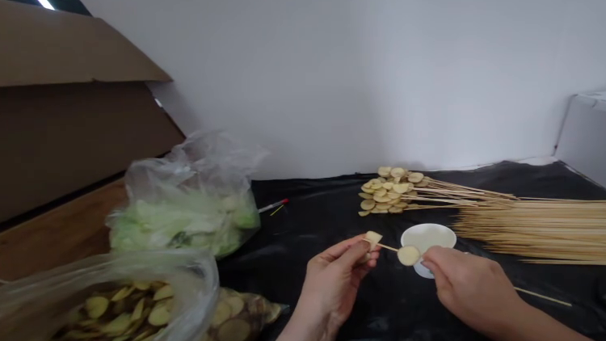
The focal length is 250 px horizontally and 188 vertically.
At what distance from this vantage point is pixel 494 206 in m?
0.39

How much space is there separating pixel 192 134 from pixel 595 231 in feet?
2.21

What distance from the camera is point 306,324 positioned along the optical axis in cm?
23.8

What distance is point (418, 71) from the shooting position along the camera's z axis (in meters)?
0.62

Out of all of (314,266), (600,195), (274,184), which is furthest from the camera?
(274,184)

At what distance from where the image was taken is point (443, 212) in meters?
0.44

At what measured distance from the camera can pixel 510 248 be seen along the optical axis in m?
0.30

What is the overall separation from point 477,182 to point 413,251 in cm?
35.8

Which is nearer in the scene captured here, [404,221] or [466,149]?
[404,221]

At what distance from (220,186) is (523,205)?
54.8 cm

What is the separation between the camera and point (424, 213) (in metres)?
0.46

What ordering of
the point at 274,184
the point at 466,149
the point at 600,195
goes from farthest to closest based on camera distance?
the point at 274,184 > the point at 466,149 > the point at 600,195

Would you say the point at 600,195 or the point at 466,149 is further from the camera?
the point at 466,149

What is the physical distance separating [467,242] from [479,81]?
0.55 meters

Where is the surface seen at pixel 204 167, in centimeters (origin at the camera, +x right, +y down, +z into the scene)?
(-15.1, -0.5, 49.8)

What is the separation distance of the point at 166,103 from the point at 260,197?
342 mm

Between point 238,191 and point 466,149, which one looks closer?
point 238,191

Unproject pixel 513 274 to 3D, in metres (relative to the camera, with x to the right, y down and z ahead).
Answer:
(0.277, 0.190, 0.265)

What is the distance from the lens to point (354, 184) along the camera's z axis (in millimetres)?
701

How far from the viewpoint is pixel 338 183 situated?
2.365 ft

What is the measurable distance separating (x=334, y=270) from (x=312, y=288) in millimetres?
30

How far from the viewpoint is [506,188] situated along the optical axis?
439mm

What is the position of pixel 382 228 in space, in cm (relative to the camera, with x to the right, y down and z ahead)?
(14.7, 14.7, 45.9)
